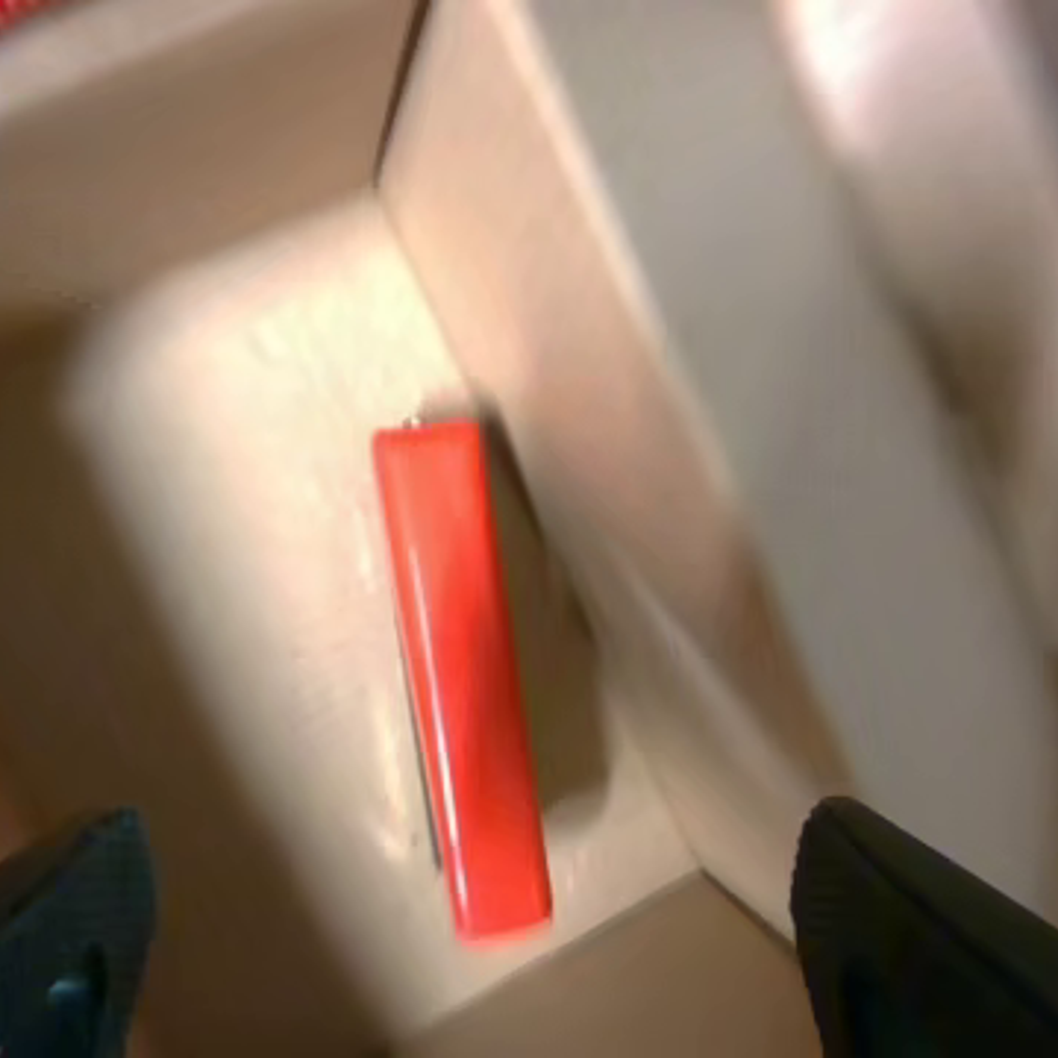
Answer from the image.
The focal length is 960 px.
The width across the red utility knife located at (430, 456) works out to 0.02 m.
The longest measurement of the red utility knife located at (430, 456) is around 0.10 m.
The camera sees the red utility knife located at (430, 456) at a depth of 0.18 m.
